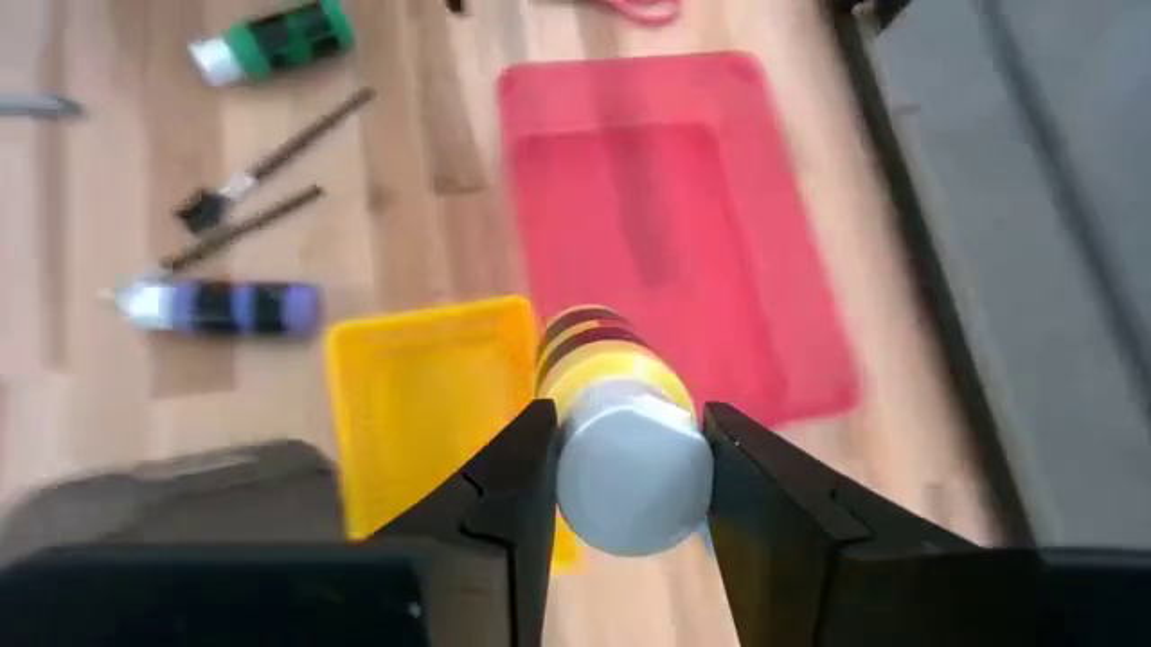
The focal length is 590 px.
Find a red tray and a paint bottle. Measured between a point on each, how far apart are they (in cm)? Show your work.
Red tray: pixel (666, 236), depth ~ 43.1 cm
Paint bottle: pixel (633, 477), depth ~ 9.3 cm
Offset across the image ~ 10.7 cm
Depth offset = 43.1 - 9.3 = 33.8 cm
Straight-line distance = sqrt(offset across the image**2 + depth offset**2) = sqrt(10.7**2 + 33.8**2) = 35.5 cm
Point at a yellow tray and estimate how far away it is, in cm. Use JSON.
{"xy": [428, 367], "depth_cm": 37.4}
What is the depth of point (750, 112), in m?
0.42
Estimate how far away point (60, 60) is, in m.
0.38
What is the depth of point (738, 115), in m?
0.43
